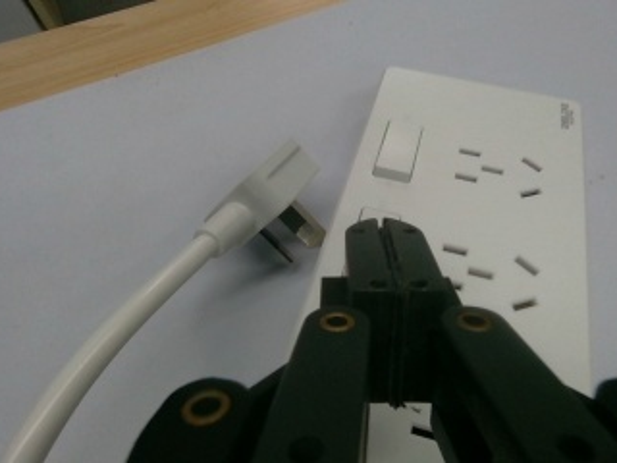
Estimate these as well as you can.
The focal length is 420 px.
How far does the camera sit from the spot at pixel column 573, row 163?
15.1cm

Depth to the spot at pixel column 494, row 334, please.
6.7cm

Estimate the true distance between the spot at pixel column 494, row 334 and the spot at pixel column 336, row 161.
13.3cm

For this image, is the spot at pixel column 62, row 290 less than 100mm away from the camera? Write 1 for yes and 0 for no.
0

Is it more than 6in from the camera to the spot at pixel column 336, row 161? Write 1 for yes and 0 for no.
1

